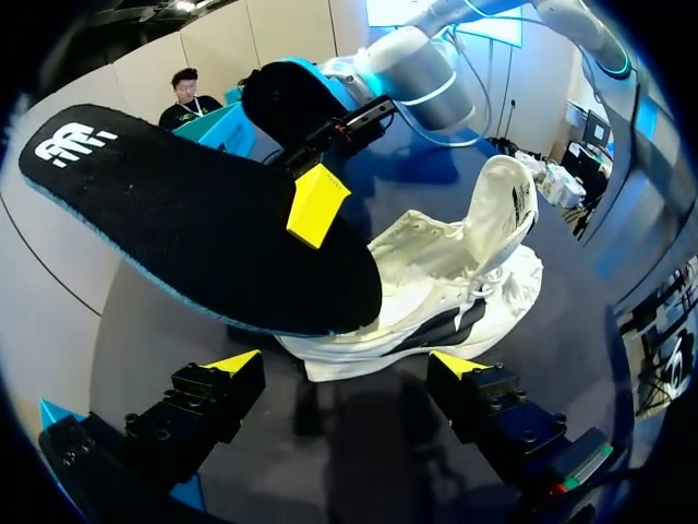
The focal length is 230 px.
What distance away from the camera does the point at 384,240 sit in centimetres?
17.3

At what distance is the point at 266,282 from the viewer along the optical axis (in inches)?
3.51

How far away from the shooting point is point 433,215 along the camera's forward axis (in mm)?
320

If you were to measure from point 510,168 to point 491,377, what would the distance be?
0.122m

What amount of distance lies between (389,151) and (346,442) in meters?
0.504

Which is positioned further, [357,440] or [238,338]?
[238,338]

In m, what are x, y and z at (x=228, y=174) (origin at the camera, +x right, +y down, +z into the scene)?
(-0.052, -0.041, 0.086)

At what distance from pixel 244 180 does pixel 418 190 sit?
0.325 metres

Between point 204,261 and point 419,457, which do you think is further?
point 419,457

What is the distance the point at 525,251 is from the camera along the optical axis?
19.2cm

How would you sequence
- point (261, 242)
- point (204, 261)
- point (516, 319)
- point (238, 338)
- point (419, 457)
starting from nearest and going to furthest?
1. point (204, 261)
2. point (261, 242)
3. point (419, 457)
4. point (516, 319)
5. point (238, 338)

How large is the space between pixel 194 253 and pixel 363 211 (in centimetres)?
29.0

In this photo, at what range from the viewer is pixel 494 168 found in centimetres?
12.0

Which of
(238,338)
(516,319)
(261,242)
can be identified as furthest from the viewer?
(238,338)

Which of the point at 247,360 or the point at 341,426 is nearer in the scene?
the point at 247,360

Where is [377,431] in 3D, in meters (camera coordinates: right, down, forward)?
(0.028, 0.151, 0.172)

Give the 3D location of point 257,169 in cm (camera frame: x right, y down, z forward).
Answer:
(-4.3, -4.7, 9.9)

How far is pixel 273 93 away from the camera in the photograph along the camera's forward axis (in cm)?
13.3

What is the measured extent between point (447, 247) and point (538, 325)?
178 millimetres

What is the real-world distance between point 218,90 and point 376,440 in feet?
9.049

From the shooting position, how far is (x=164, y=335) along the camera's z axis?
24.3 cm

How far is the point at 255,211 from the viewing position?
0.094 meters

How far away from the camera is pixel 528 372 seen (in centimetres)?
17.6
